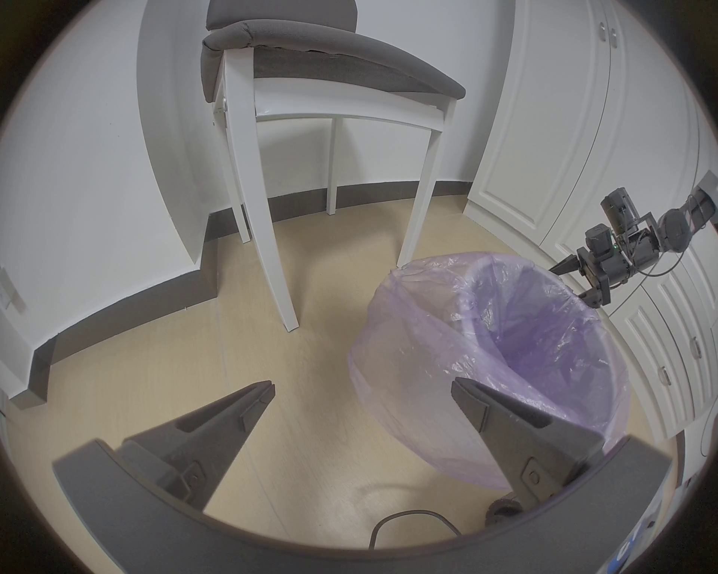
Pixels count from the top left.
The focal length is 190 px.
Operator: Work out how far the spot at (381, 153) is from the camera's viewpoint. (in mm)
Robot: 667 mm
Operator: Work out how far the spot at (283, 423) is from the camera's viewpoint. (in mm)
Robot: 258 mm
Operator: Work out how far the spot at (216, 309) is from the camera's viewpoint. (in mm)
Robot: 383 mm
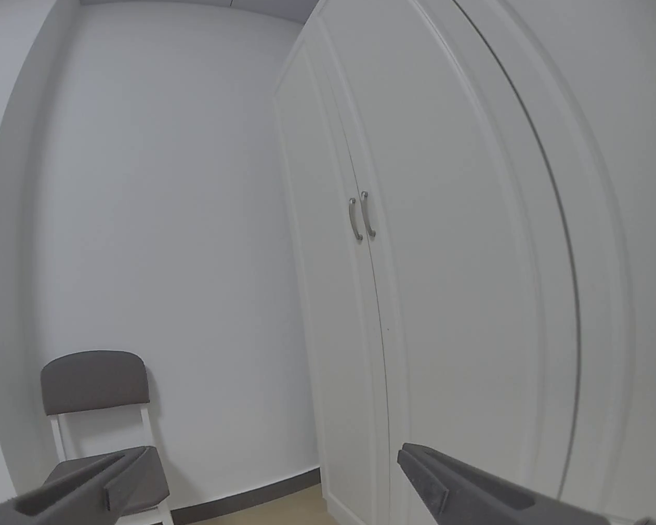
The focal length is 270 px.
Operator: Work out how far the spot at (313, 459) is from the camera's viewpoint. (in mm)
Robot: 1036 mm
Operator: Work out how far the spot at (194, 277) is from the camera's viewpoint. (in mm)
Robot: 952 mm
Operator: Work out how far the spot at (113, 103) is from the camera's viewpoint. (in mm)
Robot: 921 mm
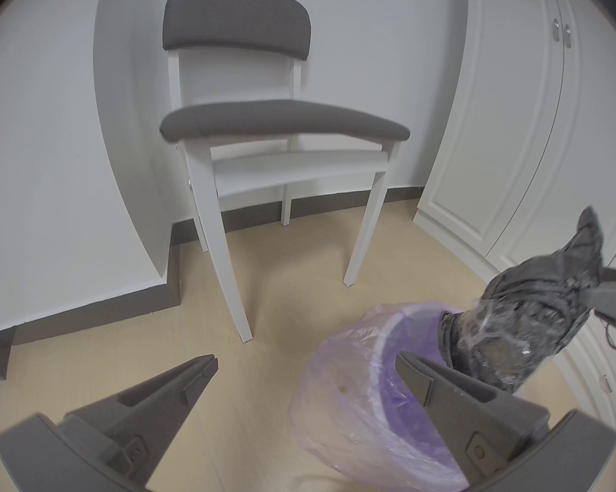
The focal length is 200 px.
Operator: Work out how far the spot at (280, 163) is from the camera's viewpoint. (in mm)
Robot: 223 mm
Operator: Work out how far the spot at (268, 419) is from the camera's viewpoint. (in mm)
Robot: 268 mm
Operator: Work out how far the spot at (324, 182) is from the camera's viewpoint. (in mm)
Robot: 811 mm
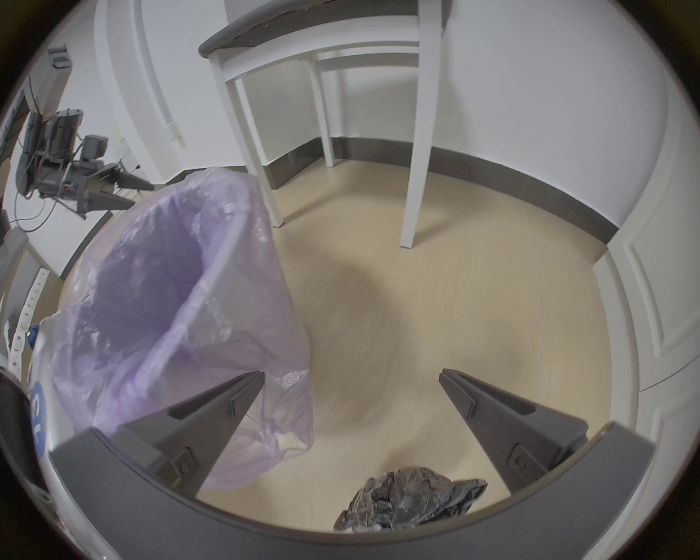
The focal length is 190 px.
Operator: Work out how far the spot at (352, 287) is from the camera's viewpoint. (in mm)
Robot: 348 mm
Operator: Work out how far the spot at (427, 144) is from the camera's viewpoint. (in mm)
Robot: 215 mm
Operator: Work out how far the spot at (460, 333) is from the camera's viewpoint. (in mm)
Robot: 278 mm
